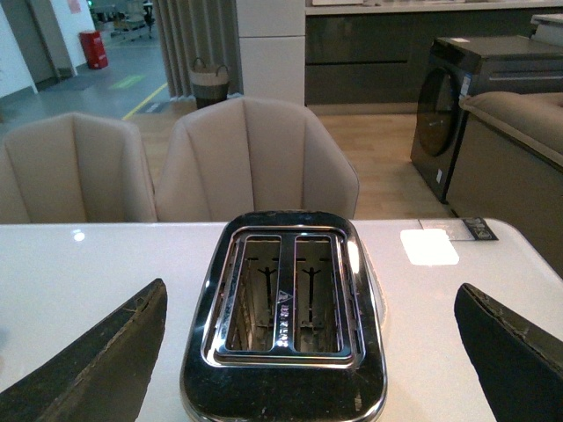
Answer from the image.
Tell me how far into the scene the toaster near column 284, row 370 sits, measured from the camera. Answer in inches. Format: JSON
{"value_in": 9.5}

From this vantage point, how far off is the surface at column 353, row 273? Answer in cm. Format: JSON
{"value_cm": 32.4}

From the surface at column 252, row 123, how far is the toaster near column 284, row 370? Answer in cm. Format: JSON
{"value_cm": 73.1}

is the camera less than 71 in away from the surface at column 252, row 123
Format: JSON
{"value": true}

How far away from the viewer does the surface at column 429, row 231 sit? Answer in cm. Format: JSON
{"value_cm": 69.2}

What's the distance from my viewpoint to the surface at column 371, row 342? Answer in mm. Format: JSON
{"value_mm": 259}

